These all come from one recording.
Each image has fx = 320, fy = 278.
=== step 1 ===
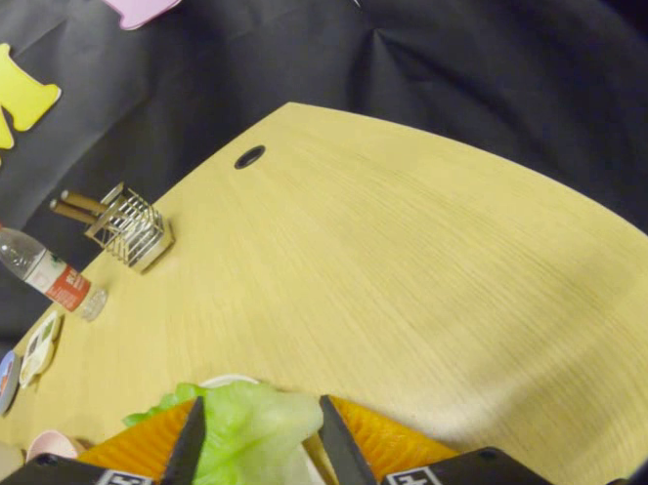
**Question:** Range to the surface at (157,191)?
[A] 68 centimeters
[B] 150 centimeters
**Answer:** [A] 68 centimeters

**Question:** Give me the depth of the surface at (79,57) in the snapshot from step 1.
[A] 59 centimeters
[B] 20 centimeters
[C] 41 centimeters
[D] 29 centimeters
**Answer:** [C] 41 centimeters

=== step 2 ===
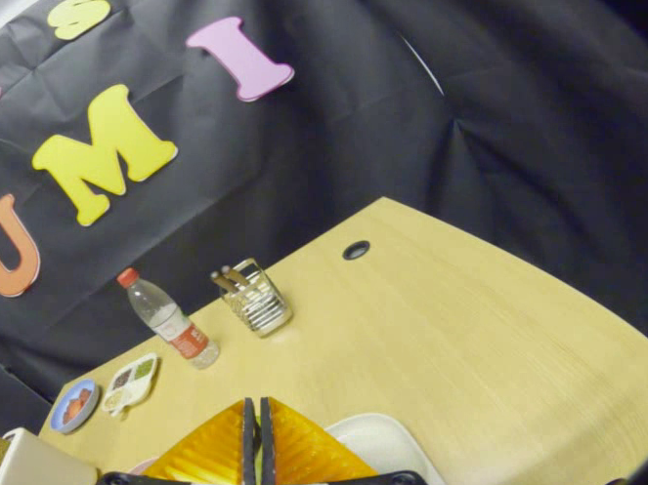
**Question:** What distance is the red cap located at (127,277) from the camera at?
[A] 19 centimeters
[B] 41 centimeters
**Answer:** [B] 41 centimeters

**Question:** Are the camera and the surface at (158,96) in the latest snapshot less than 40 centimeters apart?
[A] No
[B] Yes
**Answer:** [A] No

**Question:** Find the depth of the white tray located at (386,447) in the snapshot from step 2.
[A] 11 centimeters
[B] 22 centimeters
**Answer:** [B] 22 centimeters

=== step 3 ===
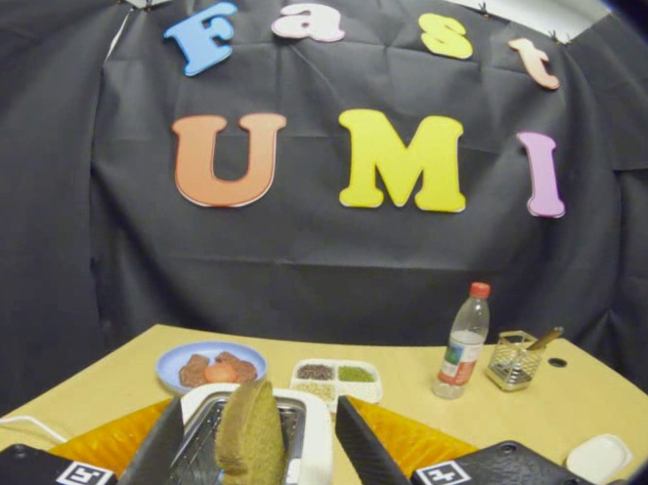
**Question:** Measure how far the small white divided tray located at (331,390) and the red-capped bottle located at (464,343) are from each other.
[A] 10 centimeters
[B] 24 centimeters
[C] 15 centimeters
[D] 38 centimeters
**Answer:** [B] 24 centimeters

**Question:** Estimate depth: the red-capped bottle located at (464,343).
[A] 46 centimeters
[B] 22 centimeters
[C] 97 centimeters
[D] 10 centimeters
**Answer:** [A] 46 centimeters

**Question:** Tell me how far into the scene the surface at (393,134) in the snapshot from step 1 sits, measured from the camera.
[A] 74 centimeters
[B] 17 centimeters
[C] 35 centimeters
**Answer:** [C] 35 centimeters

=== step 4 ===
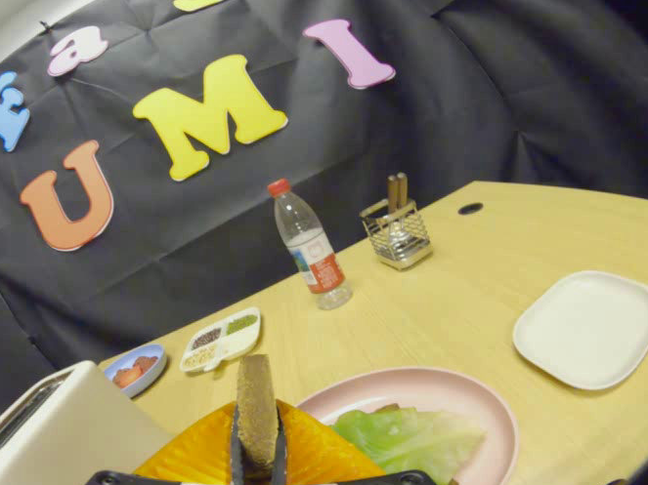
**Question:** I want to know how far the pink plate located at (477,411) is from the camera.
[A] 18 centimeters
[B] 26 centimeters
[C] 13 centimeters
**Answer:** [A] 18 centimeters

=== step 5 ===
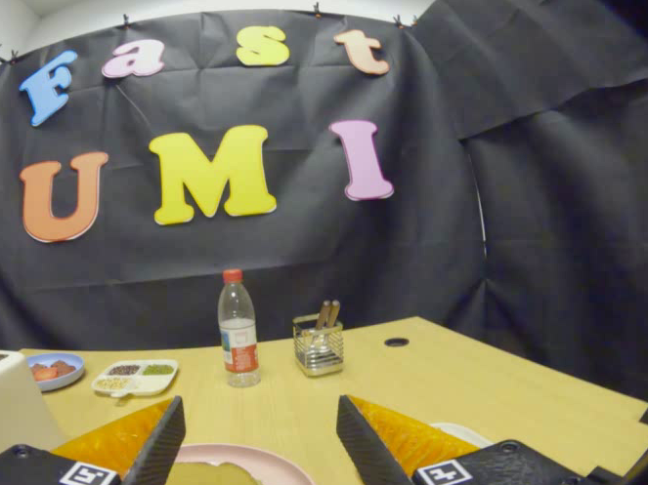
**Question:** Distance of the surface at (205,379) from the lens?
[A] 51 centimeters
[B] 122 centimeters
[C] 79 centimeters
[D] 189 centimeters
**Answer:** [A] 51 centimeters

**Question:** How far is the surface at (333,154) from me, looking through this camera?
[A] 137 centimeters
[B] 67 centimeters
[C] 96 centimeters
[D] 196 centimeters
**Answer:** [C] 96 centimeters

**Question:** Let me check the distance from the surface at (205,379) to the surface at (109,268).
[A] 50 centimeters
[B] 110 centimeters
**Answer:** [A] 50 centimeters

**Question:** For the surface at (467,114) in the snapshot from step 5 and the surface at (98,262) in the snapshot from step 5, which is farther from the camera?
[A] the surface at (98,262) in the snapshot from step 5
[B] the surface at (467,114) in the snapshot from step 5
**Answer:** [B] the surface at (467,114) in the snapshot from step 5

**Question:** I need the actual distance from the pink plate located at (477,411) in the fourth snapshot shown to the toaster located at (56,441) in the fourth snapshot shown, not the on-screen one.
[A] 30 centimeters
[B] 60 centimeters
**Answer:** [A] 30 centimeters

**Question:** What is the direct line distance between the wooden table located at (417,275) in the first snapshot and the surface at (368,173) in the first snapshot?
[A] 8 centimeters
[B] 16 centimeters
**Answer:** [B] 16 centimeters

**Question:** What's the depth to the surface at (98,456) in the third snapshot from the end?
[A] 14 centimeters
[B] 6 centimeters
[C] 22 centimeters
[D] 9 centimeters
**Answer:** [B] 6 centimeters

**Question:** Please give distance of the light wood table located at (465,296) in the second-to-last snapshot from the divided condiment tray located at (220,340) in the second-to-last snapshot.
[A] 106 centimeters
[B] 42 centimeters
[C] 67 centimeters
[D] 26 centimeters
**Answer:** [B] 42 centimeters

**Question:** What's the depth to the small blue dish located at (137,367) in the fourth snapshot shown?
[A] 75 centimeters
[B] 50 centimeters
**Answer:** [B] 50 centimeters

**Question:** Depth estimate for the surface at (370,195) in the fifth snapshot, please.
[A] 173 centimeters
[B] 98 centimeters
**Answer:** [B] 98 centimeters

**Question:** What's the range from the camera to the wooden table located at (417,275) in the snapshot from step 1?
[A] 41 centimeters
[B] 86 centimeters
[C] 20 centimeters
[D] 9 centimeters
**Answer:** [C] 20 centimeters

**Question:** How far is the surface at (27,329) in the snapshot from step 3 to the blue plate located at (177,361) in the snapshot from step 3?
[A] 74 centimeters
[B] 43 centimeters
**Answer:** [B] 43 centimeters

